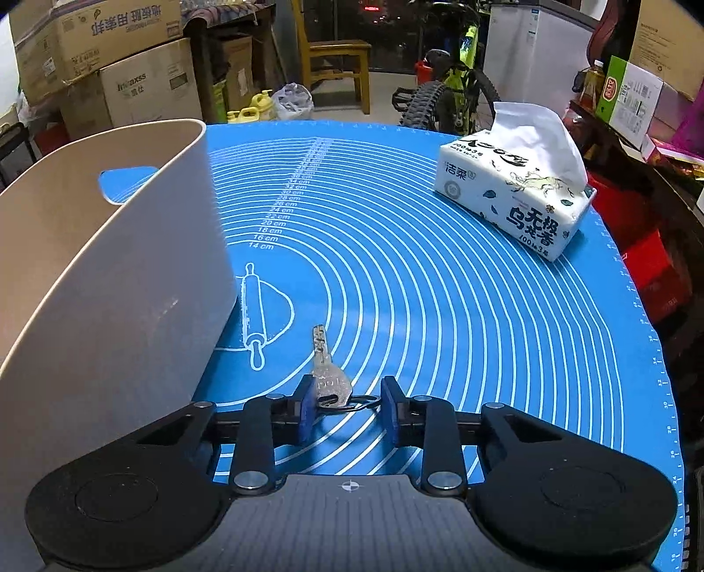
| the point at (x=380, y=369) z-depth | 7.2 inches |
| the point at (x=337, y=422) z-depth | 6.4 inches |
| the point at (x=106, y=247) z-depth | 3.1 inches |
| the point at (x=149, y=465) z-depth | 2.1 inches |
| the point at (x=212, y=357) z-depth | 7.3 inches |
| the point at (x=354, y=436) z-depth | 6.2 inches |
